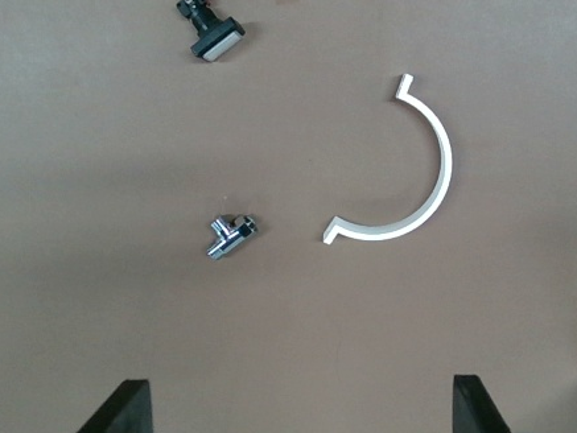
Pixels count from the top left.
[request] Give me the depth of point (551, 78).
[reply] approx. 498 mm
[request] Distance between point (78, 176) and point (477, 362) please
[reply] approx. 495 mm
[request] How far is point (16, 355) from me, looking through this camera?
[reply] approx. 633 mm
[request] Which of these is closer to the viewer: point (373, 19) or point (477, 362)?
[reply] point (373, 19)
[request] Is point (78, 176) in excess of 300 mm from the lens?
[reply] yes
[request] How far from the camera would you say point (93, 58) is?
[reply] approx. 534 mm
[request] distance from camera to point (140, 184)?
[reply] approx. 565 mm
